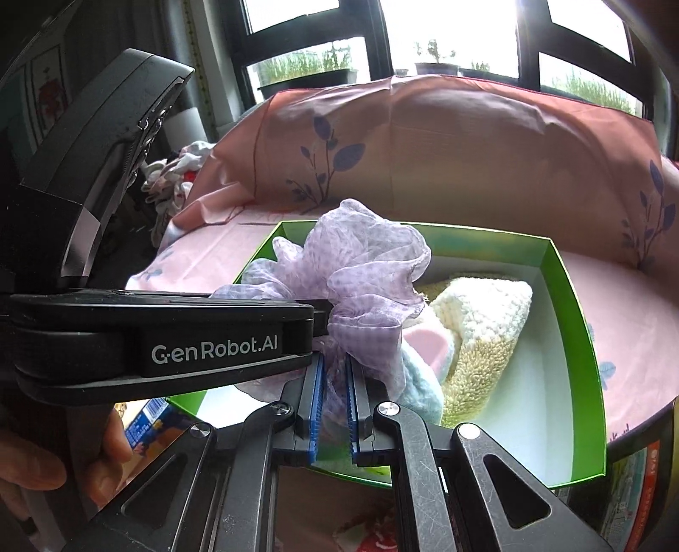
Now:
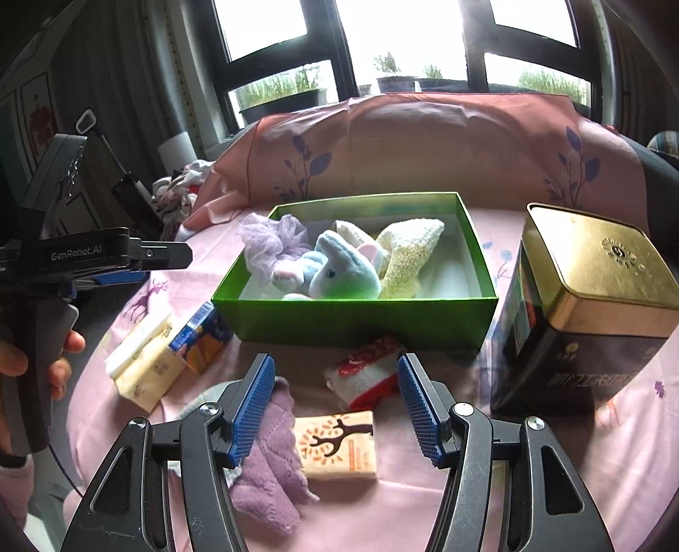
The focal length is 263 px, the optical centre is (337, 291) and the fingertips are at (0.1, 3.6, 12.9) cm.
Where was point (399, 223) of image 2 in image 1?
[468, 282]
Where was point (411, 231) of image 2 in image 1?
[492, 306]
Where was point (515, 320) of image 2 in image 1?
[617, 494]
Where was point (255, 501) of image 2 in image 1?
out of view
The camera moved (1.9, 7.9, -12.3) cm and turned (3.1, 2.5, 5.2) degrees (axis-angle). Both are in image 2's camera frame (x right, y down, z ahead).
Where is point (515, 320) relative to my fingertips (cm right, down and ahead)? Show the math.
Match in image 1: (617, 494)
Lens distortion: too large to triangulate
Depth ≈ 15.6 cm
Right of the camera ≈ 12.8 cm
Down from the camera ≈ 2.1 cm
Offset = (right, down, depth) - fingertips = (12.8, 2.1, 15.6) - (0.1, 3.6, 12.9) = (12.7, -1.5, 2.7) cm
If I closed now, would that point be between the fingertips? no
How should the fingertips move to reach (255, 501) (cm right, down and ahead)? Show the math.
Match in image 1: out of view, so can't triangulate
Depth ≈ 13.1 cm
Right of the camera ≈ -5.6 cm
Down from the camera ≈ 14.5 cm
Offset = (right, down, depth) - fingertips = (-5.6, 14.5, 13.1) - (0.1, 3.6, 12.9) = (-5.7, 10.9, 0.2) cm
If I closed now, would that point be between the fingertips? no
